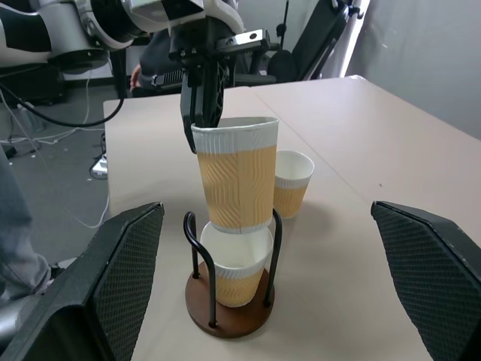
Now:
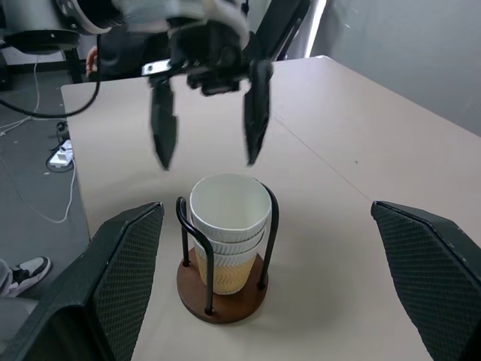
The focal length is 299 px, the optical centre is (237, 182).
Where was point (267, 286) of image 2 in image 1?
[273, 303]
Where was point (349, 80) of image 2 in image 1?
[382, 100]
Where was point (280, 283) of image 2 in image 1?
[287, 302]
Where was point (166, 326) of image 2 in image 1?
[171, 333]
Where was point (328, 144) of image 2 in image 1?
[353, 165]
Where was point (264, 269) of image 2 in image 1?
[268, 286]
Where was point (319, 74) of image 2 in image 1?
[351, 93]
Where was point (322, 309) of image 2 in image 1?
[327, 333]
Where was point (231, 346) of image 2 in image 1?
out of view
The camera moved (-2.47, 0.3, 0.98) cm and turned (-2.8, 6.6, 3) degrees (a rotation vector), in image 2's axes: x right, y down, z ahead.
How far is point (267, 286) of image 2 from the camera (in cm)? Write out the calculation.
In image 1: (273, 303)
Lens distortion: small
With the camera's turn undone = (273, 303) rotated by (2.8, -6.6, -3) degrees = (244, 284)
Parallax in x = 244 − 267 = -23 px
Pixels from centre = 244 − 237 = 7 px
Depth = (focal length × move right − pixels from centre × move ahead) ÷ parallax = (299 × (-2.47) − 7 × 0.98) ÷ (-23) = (-738.53 − 6.86) ÷ (-23) = -745.39 ÷ (-23) = 32.4 cm
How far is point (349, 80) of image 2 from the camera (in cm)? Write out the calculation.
In image 1: (382, 100)
Lens distortion: small
With the camera's turn undone = (382, 100) rotated by (2.8, -6.6, -3) degrees = (339, 82)
Parallax in x = 339 − 349 = -10 px
Pixels from centre = 339 − 237 = 102 px
Depth = (focal length × move right − pixels from centre × move ahead) ÷ parallax = (299 × (-2.47) − 102 × 0.98) ÷ (-10) = (-738.53 − 99.96) ÷ (-10) = -838.49 ÷ (-10) = 83.8 cm
